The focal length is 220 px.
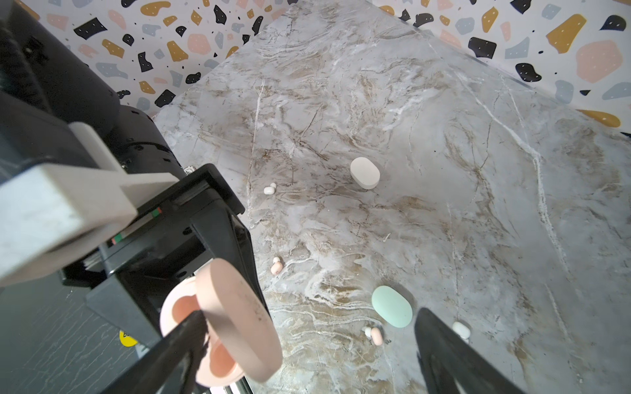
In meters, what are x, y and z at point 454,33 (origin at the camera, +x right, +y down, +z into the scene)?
(0.328, -0.347, 0.504)

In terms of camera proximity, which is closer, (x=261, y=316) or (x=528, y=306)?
(x=261, y=316)

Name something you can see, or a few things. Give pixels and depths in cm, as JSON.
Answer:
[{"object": "mint case", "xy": [391, 306], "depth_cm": 32.1}, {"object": "white case", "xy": [365, 172], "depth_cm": 40.1}]

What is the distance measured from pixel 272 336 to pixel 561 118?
0.585 metres

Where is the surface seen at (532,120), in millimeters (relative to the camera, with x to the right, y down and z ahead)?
(407, -130, 405)

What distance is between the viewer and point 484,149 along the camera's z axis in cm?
40.2

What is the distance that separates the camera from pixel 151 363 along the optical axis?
65 mm

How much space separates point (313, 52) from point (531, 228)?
22.37 inches

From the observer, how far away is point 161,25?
1.794 ft

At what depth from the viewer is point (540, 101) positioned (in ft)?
1.359

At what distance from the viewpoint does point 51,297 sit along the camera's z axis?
0.451 m

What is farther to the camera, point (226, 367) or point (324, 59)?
point (324, 59)

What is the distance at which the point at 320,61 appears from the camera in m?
0.554

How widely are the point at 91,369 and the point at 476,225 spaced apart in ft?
2.292

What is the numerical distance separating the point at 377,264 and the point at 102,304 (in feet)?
1.107

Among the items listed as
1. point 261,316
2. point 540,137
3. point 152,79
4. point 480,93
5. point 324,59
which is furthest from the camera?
point 152,79

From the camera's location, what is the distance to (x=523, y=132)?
0.400 metres

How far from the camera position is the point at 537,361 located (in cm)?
29.0
